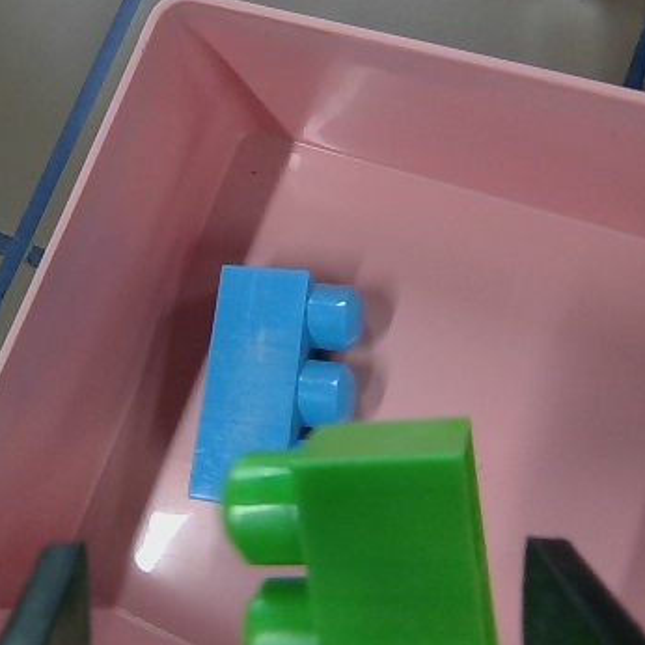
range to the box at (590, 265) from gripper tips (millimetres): 239
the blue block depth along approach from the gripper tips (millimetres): 181
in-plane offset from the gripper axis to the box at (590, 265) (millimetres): 129 right and 37 up
